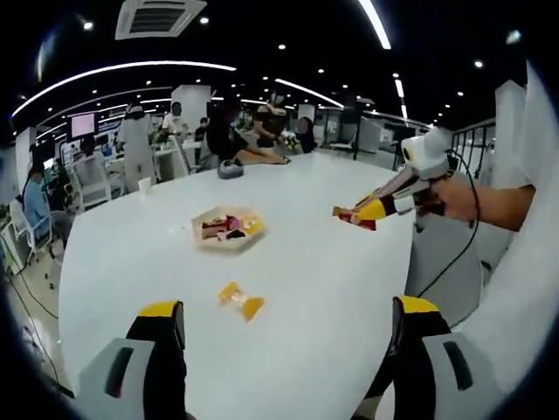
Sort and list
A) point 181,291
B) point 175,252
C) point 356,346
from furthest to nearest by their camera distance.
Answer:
1. point 175,252
2. point 181,291
3. point 356,346

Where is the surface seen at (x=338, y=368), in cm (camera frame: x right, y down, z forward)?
(8.0, 22.9, 19.6)

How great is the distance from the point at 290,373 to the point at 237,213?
1.557 ft

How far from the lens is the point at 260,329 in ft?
0.85

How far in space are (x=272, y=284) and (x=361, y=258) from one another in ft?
0.77

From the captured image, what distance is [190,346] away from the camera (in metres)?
0.21

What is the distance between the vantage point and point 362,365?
19.5 cm

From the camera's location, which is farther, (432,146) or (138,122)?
(138,122)

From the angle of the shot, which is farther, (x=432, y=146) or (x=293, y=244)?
(x=293, y=244)

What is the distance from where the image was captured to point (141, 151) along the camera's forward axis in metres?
1.64

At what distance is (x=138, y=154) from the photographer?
1628mm

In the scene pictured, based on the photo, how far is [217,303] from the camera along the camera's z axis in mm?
297

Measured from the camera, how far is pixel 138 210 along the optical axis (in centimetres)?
58.5

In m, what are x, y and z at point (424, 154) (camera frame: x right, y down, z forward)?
(0.215, -0.093, 0.215)

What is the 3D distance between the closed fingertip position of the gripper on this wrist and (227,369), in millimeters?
200

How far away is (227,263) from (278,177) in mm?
716

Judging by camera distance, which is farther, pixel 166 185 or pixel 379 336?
pixel 166 185

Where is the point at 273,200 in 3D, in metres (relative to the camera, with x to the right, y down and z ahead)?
(-0.044, -0.054, 0.729)

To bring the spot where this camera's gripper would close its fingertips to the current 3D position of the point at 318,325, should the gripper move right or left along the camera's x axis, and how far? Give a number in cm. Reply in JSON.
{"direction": "right", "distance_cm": 5.9}

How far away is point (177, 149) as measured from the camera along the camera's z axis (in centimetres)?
106.0

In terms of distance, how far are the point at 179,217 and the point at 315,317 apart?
0.53 metres

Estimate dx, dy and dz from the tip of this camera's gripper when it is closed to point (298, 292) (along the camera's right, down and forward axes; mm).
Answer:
(28, 101, 213)

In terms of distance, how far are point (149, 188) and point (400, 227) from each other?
1101 millimetres

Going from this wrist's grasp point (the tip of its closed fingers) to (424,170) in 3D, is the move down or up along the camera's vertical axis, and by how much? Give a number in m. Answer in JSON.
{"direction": "up", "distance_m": 0.119}

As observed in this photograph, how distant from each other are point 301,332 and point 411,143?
35.5cm

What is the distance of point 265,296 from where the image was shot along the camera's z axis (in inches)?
12.80

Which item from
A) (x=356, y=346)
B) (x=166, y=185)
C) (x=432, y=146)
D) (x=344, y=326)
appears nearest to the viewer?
(x=432, y=146)
